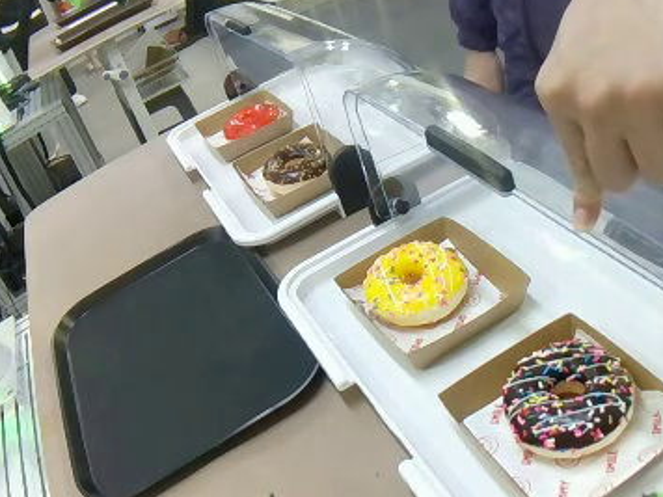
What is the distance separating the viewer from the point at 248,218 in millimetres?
820

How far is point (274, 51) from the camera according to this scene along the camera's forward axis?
0.79 meters

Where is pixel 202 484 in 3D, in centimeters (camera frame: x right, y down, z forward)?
(-11.2, 19.3, 53.0)

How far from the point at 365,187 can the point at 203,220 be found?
0.24 metres

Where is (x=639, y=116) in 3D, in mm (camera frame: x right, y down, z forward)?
(129, -59, 262)

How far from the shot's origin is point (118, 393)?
66.0cm

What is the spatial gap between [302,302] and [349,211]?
161 millimetres

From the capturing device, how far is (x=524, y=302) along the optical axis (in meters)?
0.56

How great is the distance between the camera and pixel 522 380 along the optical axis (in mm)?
454

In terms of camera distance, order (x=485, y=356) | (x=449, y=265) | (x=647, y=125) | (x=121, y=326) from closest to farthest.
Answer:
(x=647, y=125)
(x=485, y=356)
(x=449, y=265)
(x=121, y=326)

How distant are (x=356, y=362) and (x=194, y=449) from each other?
16.3 cm

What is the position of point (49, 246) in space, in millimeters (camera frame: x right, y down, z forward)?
(-439, -9, 983)

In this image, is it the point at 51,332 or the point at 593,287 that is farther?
the point at 51,332

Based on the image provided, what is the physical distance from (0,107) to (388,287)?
2.05 meters

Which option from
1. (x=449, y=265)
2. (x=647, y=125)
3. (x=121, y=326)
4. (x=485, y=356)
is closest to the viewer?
(x=647, y=125)

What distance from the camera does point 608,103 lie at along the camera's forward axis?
0.27 metres

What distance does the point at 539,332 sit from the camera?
1.615ft

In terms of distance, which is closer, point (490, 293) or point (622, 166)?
point (622, 166)

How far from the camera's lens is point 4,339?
103.6 cm

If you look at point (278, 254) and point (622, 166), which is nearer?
point (622, 166)

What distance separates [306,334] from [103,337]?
0.943 ft

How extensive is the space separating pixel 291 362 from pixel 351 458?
0.429 feet

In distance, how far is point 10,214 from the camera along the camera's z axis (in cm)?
243.1
